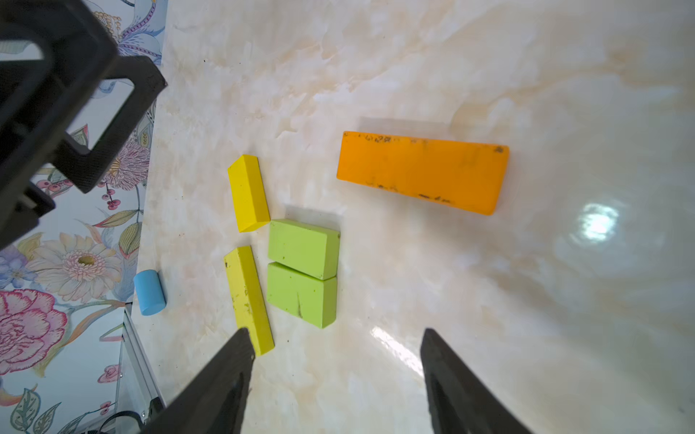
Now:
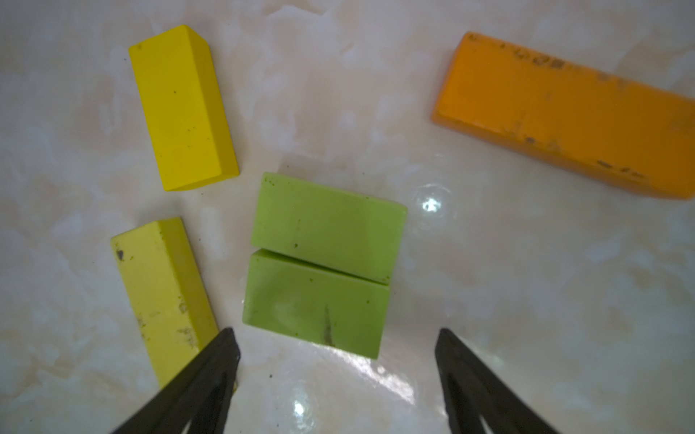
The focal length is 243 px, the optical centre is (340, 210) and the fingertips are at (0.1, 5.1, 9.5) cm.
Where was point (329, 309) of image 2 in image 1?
[298, 294]
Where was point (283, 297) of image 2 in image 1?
[279, 287]
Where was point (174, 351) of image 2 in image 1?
[243, 316]
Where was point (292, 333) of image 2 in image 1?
[285, 308]
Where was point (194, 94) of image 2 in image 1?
[246, 185]
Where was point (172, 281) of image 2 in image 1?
[242, 278]
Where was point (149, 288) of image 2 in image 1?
[234, 281]
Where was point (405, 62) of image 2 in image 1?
[333, 147]
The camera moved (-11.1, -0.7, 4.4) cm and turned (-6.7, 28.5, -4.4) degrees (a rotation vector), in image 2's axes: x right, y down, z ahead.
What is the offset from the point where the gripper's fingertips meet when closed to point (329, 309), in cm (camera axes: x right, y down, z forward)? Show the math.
In image 1: (298, 294)
Lens distortion: small
With the camera's turn undone = (298, 294) rotated by (6.7, -28.5, 4.4) degrees = (145, 270)
Parallax in x = 145 - 329 = -184 px
Pixels from centre = 145 - 340 = -195 px
Depth = (focal length * move right - pixels from centre * move ahead) / parallax = (243 * (-11.1) - (-195) * 4.4) / (-184) = (-2697.3 - (-858)) / (-184) = -1839.3 / (-184) = 10.0 cm
Right of the camera ≈ -0.5 cm
Down from the camera ≈ 3.8 cm
From the fingertips = (right, down, depth) - fingertips = (-0.5, 3.8, 10.0) - (0.1, 5.1, 9.5) = (-0.6, -1.3, 0.5) cm
Between the fingers? maybe
